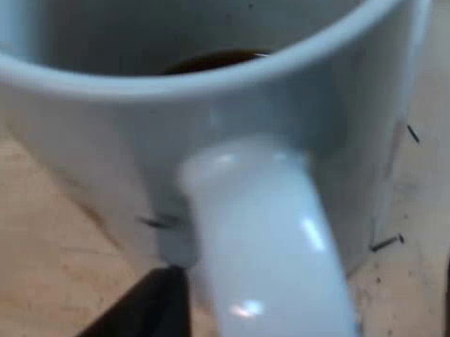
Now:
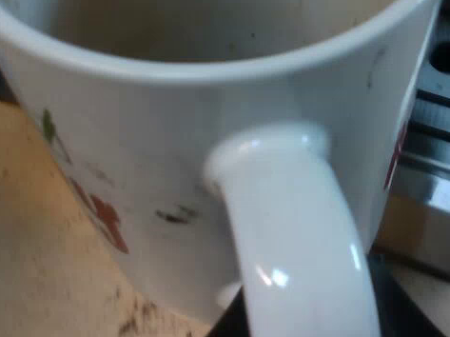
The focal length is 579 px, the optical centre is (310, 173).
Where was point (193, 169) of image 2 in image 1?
moved
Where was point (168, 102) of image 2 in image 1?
moved
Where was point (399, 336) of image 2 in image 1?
on the gripper
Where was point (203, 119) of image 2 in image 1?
moved
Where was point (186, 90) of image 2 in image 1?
moved
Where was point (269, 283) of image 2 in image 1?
moved
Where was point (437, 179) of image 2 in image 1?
out of view
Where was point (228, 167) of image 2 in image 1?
moved
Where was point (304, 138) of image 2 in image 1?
moved
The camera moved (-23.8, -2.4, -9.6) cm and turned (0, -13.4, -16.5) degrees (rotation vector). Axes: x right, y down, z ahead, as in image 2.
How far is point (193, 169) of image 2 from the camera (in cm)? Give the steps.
In image 1: it moved, so can't triangulate
Estimated depth ≈ 9.0 cm
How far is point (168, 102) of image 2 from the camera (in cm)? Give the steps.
In image 1: it moved, so can't triangulate
Estimated depth ≈ 7.9 cm
